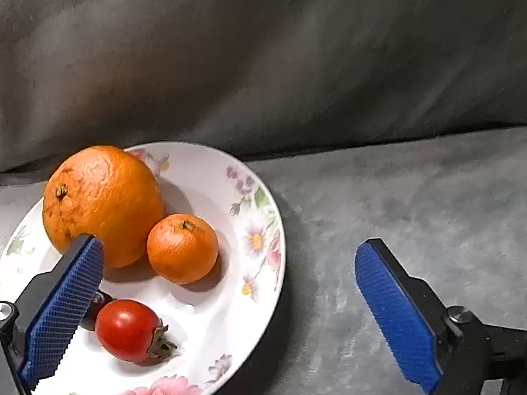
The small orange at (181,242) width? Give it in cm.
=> 3.6 cm
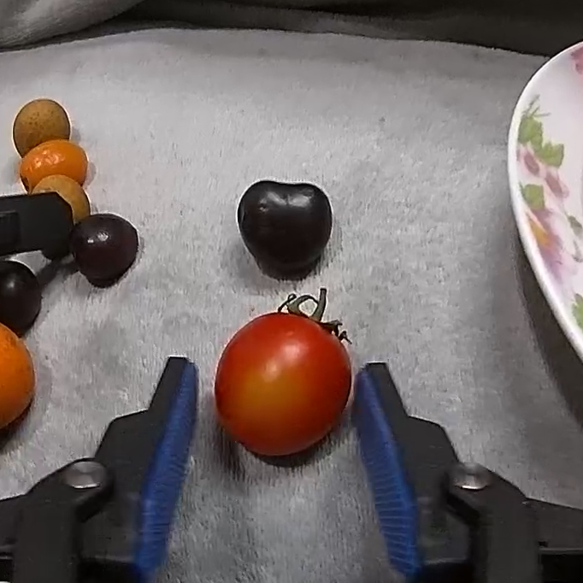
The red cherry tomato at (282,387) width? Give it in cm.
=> 3.2 cm
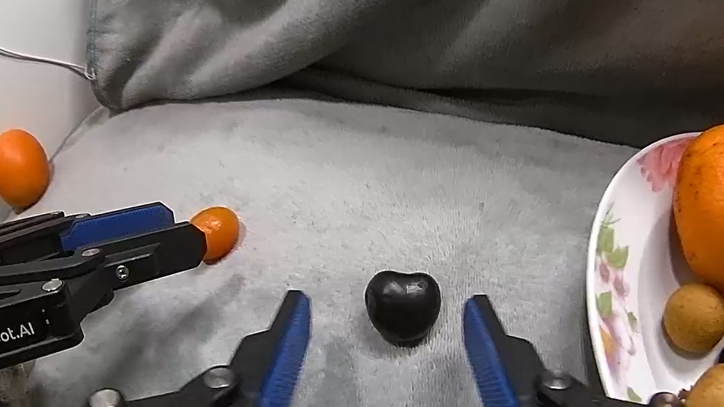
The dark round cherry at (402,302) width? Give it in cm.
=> 2.7 cm
